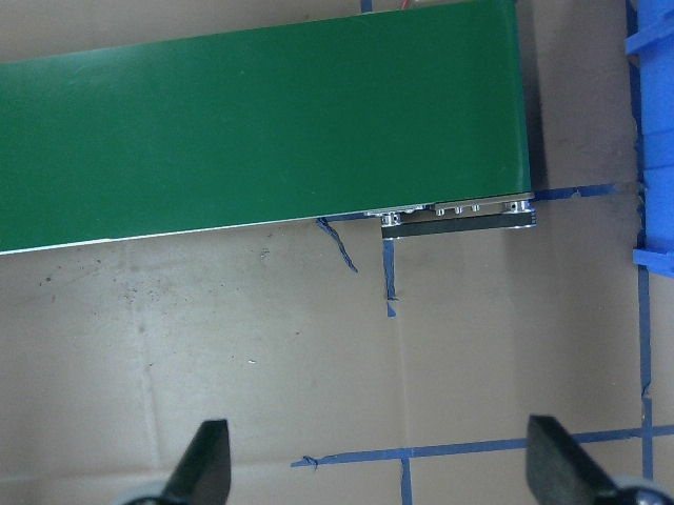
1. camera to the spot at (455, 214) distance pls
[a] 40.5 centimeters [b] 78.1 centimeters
[a]
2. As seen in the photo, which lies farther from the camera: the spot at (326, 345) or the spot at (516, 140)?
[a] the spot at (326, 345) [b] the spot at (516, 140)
[a]
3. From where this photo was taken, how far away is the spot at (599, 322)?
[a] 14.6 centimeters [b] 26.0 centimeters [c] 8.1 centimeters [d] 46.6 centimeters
[d]
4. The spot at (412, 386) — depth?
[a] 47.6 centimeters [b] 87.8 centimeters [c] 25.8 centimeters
[a]
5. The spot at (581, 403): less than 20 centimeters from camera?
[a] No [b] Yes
[a]
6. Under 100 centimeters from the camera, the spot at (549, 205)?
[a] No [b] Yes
[b]
